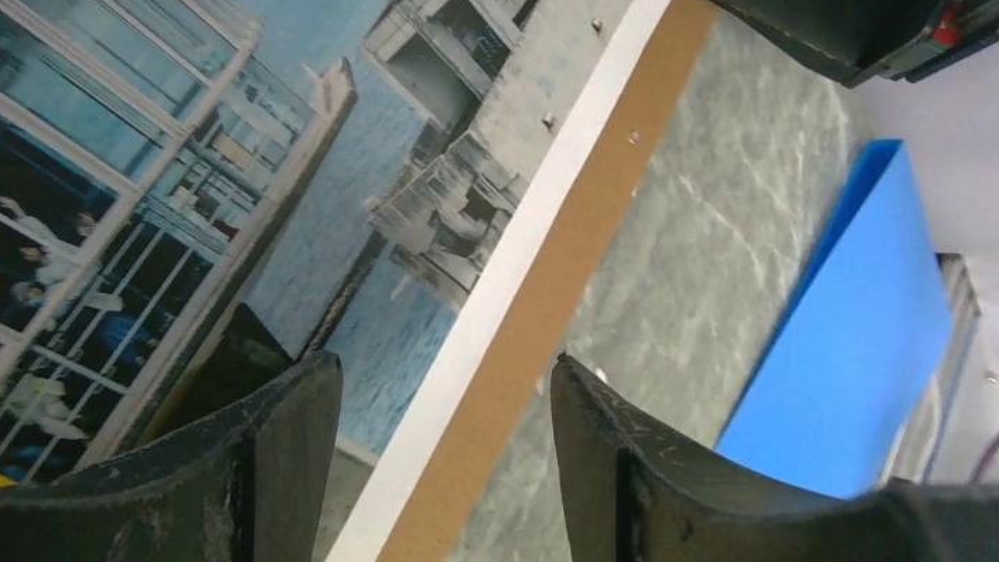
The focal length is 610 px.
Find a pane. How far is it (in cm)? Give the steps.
Location: (4, 54)
Edges: (45, 120), (79, 70)
Apparent size = sqrt((79 - 45)^2 + (120 - 70)^2) = 60 px
Actual size ≈ 1.2 cm
Depth = focal length * actual size / apparent size = 610 * 1.2 / 60 = 12.2 cm
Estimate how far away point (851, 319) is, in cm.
33.9
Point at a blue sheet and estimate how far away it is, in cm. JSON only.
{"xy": [859, 343], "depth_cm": 34.8}
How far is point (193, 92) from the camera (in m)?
0.13
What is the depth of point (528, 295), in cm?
19.7
